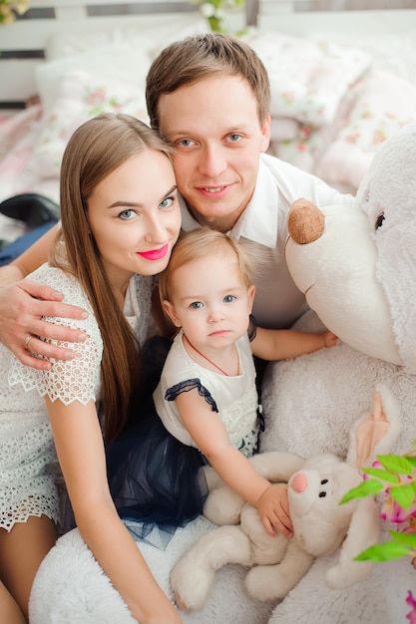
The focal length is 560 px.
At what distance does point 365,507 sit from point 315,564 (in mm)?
137

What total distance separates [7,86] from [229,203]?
2078mm

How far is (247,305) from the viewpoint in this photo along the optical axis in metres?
1.02

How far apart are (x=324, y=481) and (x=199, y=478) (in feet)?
0.82

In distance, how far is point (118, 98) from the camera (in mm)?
2137

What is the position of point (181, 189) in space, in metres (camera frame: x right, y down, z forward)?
(-0.05, -0.24, 1.09)

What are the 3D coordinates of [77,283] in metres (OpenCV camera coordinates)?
(-0.23, -0.05, 1.01)

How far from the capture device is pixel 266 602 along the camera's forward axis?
89 centimetres

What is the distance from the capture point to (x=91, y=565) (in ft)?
2.72

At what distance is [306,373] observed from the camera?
3.41 ft

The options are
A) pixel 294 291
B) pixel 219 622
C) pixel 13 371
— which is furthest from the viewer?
pixel 294 291

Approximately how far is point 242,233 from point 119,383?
0.40m

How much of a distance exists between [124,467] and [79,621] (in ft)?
0.95

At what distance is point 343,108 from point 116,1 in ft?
3.73

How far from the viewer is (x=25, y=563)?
3.26 feet

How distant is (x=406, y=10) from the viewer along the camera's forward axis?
2180 mm

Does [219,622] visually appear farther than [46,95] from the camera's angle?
No

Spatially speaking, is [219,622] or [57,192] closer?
[219,622]

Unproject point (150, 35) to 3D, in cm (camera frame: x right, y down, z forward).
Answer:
(-25, -119, 241)

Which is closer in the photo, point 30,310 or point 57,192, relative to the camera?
point 30,310

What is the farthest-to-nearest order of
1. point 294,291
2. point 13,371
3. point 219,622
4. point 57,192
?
point 57,192 > point 294,291 > point 13,371 > point 219,622

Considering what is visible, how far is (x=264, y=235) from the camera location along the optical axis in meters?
1.17

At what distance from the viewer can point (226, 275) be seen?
97 centimetres
